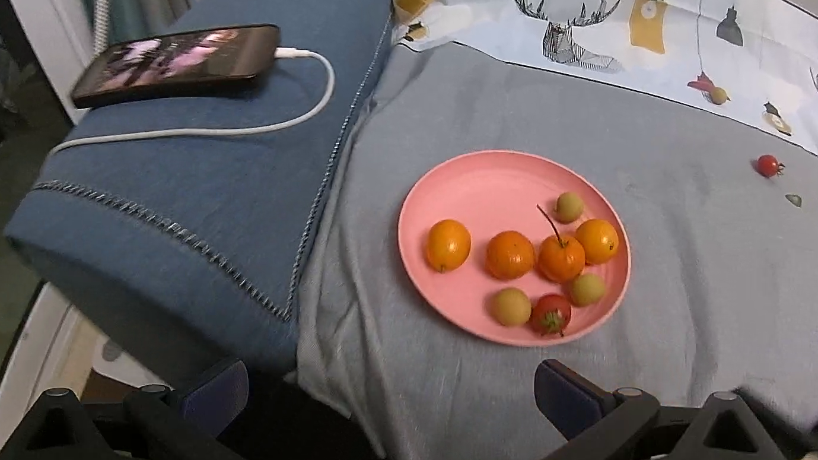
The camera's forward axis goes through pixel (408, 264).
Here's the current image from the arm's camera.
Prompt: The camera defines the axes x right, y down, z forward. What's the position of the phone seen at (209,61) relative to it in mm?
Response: [-129, -137, 268]

